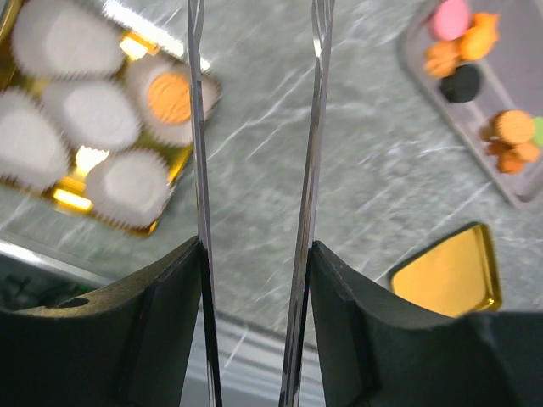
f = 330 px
The depth of point (170,123) is 0.334m.
Out of point (151,336) and point (242,107), closest to the camera is point (151,336).
The distance between the camera and point (349,301) comes out to 0.080m.
The camera depth at point (182,31) is 0.326m.
Point (137,168) is at a depth of 0.347m.
The range from the camera to point (226,146) is 0.368m.
A string stretched from point (349,301) to point (182,31) would measure 0.331m.
